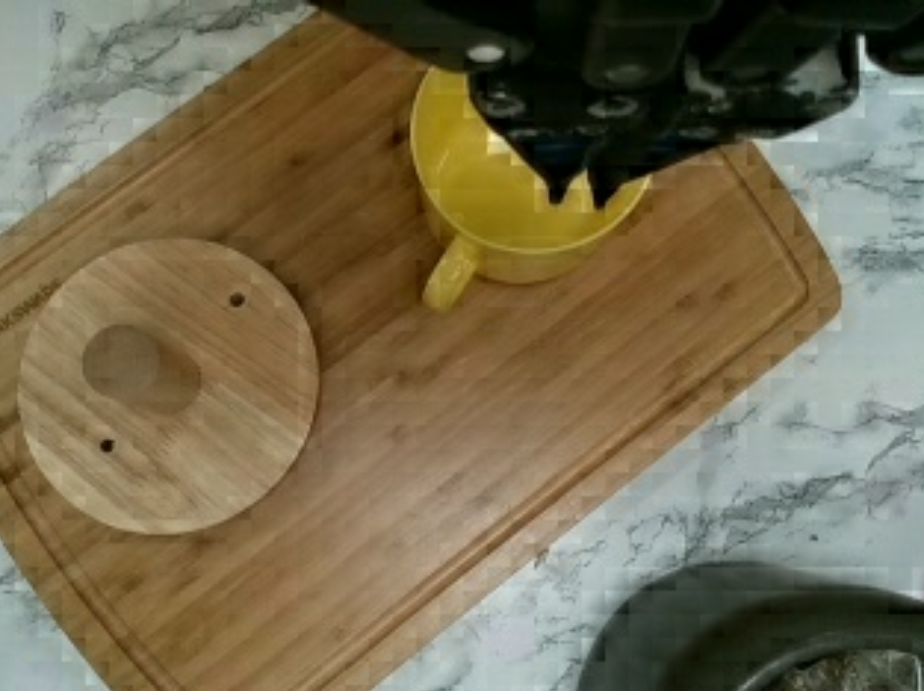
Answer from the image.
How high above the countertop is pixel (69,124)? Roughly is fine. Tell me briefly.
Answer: It's 0 cm up.
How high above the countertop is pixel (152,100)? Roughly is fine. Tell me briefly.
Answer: Its height is 0 cm.
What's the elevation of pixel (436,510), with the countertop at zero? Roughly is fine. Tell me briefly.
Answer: It's 2 cm up.
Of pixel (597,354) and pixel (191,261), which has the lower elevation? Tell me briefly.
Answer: Pixel (597,354) is lower.
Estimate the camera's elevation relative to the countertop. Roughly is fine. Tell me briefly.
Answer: The camera is at 47 cm.
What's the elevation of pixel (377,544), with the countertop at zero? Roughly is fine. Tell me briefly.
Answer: It's 2 cm up.
